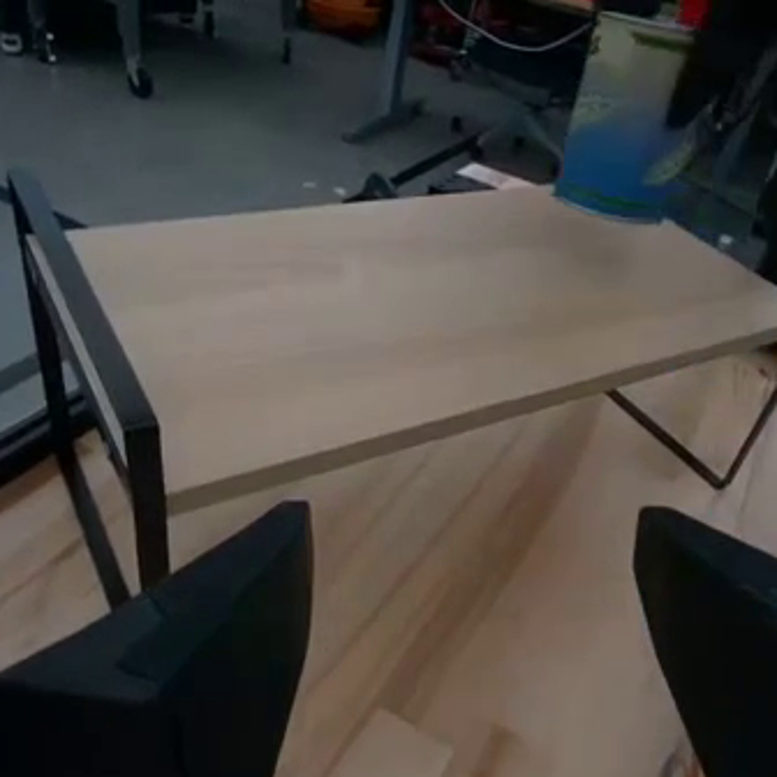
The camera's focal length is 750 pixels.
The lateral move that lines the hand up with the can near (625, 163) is 10 centimeters right.
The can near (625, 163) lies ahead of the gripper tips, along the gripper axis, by 32 centimeters.
